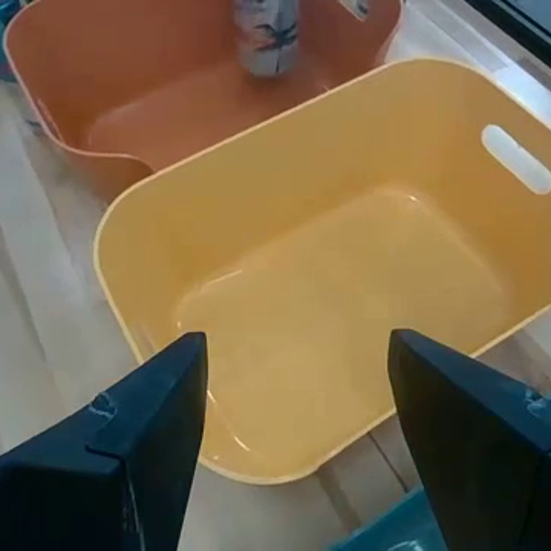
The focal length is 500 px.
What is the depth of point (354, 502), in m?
0.313
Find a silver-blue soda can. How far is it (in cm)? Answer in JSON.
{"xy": [270, 39], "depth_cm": 41.5}
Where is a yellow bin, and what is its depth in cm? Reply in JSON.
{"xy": [358, 276], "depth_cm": 38.3}
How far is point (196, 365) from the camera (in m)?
0.089
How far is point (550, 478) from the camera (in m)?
0.057
